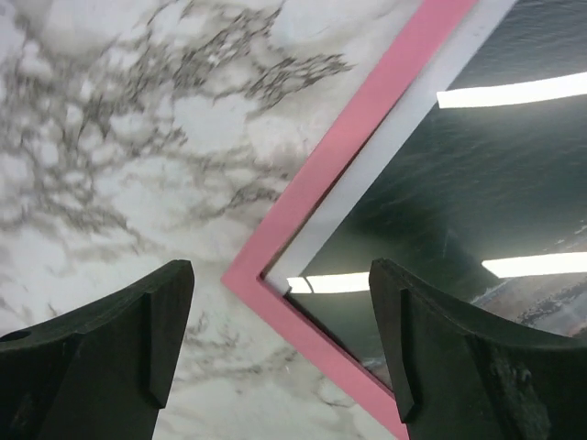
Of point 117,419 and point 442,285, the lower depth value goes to point 117,419.
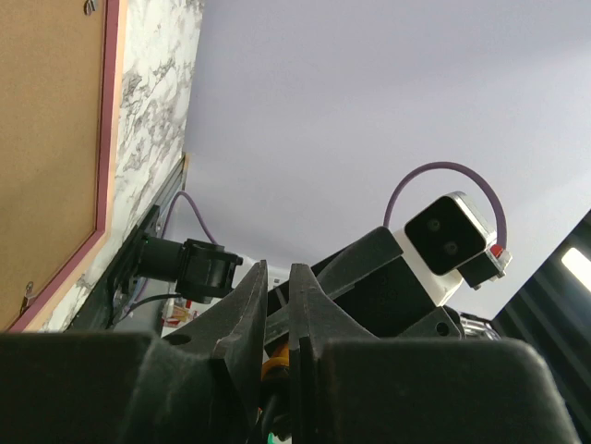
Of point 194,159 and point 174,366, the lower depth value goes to point 174,366.
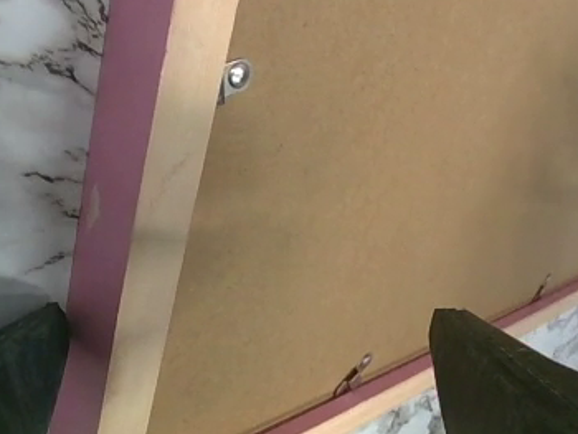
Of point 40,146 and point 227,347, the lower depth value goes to point 40,146.
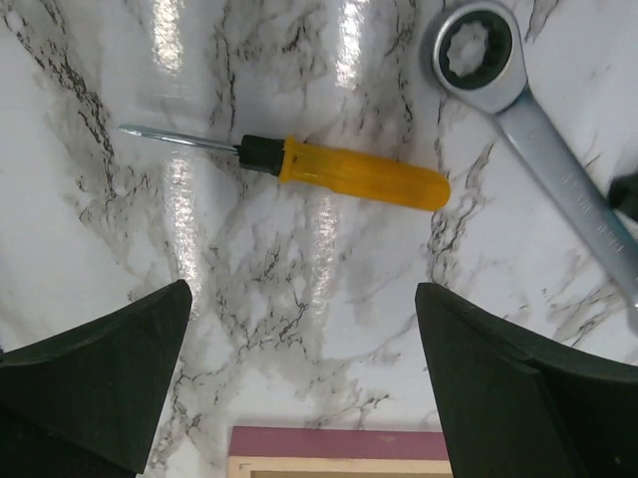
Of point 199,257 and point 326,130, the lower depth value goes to point 326,130.
